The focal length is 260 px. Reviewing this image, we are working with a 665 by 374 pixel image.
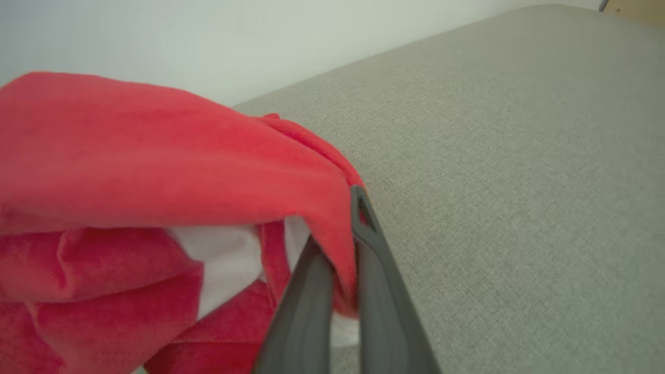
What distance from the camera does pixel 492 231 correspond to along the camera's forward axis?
162mm

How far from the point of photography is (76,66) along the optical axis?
11.23 inches

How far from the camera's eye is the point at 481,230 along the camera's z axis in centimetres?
16.2
